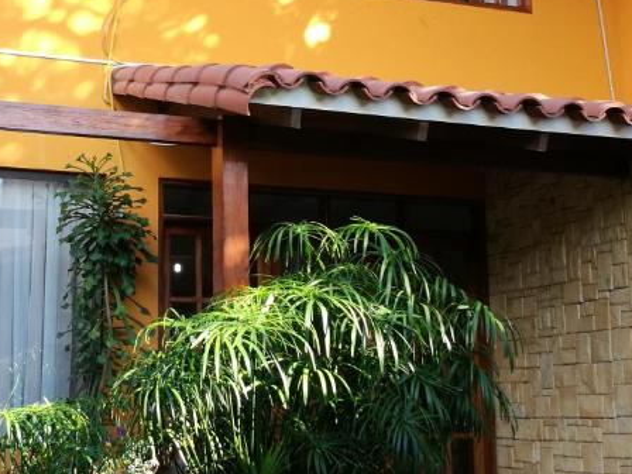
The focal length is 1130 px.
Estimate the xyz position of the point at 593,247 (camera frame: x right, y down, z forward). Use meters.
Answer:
(2.00, 0.07, 8.46)

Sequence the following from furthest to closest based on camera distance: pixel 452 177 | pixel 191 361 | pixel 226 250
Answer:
pixel 452 177, pixel 226 250, pixel 191 361

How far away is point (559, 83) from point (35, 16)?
4.46 m

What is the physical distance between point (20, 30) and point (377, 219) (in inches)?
125

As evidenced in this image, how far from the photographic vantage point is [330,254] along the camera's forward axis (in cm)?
632

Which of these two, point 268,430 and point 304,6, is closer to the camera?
point 268,430

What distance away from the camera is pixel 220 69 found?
6.43m

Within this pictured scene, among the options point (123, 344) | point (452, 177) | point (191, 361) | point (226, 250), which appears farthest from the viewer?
point (452, 177)

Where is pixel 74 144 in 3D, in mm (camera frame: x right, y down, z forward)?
(-1700, -650, 7788)

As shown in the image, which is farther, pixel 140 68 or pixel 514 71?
pixel 514 71

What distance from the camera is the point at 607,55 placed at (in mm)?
9994

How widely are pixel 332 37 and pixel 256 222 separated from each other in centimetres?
158

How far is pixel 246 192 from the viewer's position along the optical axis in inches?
253

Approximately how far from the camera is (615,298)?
8263 mm

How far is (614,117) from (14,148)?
3.93m

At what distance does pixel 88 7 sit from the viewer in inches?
313

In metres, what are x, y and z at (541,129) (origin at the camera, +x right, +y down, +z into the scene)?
(1.36, -0.66, 7.02)

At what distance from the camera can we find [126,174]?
310 inches

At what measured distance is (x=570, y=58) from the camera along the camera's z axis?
9826mm

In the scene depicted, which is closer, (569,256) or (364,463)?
(364,463)

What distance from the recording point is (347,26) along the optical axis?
8.91 m

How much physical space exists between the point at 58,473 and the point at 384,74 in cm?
424

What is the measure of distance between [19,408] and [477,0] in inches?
206
